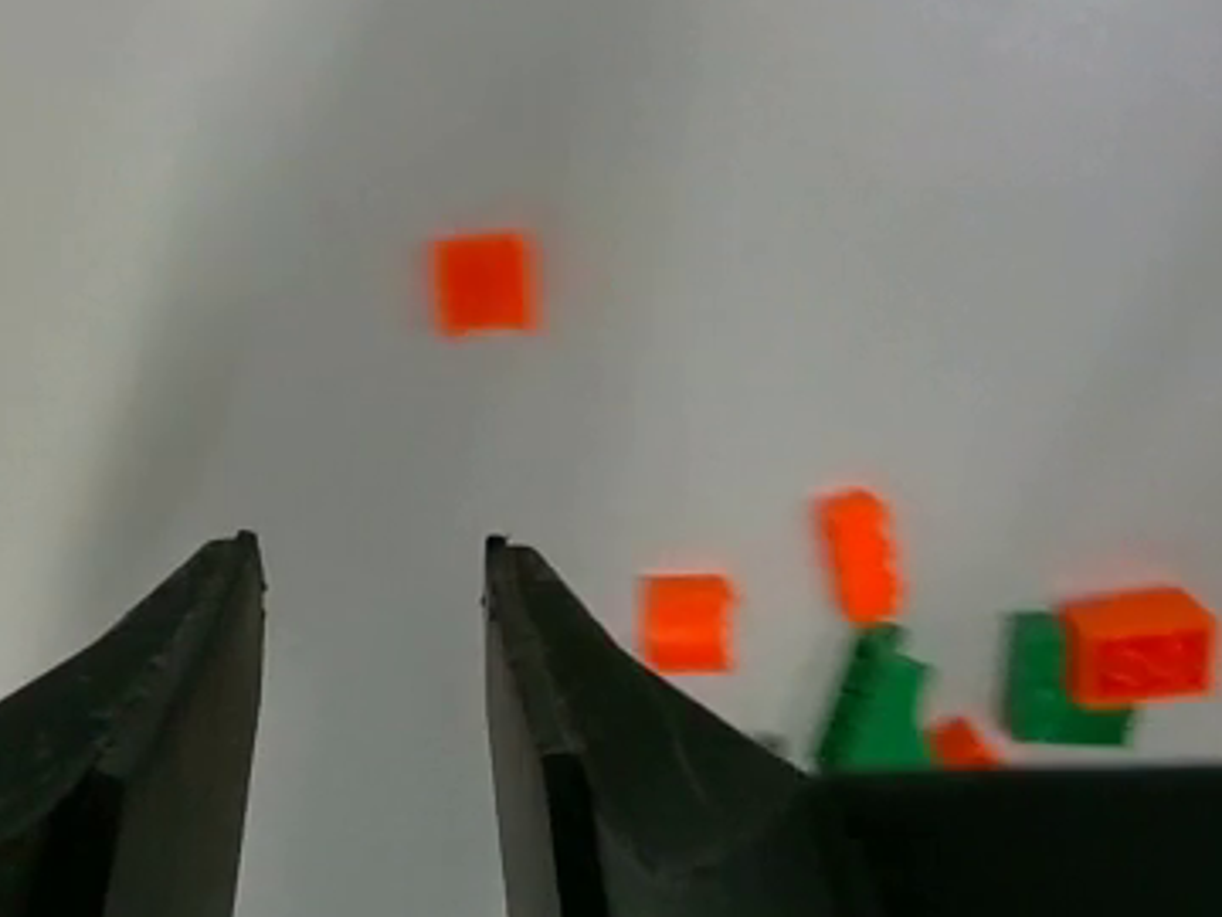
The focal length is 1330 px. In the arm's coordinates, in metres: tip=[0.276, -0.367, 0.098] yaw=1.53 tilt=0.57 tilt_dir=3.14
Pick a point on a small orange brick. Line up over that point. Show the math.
Small orange brick: at (680, 606)
Where the gripper would land: (398, 365)
Offset right in the picture ≈ 0.051 m
Offset up in the picture ≈ -0.047 m
Picture right, in the arm's axes = (cos(yaw), sin(yaw)) = (cos(1.53), sin(1.53)) = (0.041, 0.999)
Picture up, in the arm's axes = (-sin(yaw), cos(yaw)) = (-0.999, 0.041)
Move = offset right × picture right + offset up × picture up = 0.051 × (0.041, 0.999) + (-0.047) × (-0.999, 0.041) = (0.049, 0.049) m
Target = tip + move = (0.276, -0.367) + (0.049, 0.049) = (0.325, -0.318) m
Distance to move = √(0.049² + 0.049²) = 0.069 m
Lined up to begin with (within 0.02 m)? 0.069 ≥ 0.02, so no
